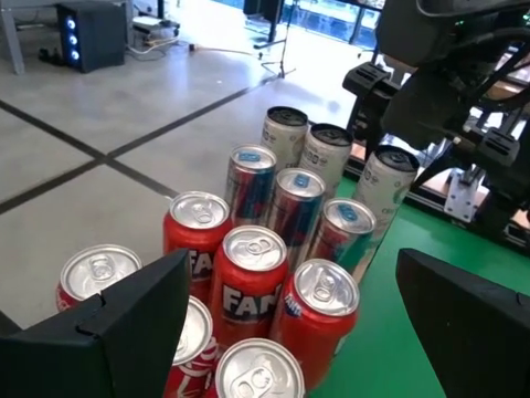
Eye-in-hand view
<question>does the gripper's pointing line pass within 8 millimetres of the silver-topped can at <286, 126></question>
<answer>no</answer>
<question>does the gripper's pointing line pass within 20 millimetres of the blue-and-silver Red Bull can at <252, 159></question>
<answer>no</answer>
<question>How far are the gripper fingertips from the canned beverage at <105, 263>?</question>
<answer>194 millimetres</answer>
<question>What is the forward (approach-axis) distance from the jaw tips to the silver-topped can at <286, 126>?</question>
<answer>347 millimetres</answer>
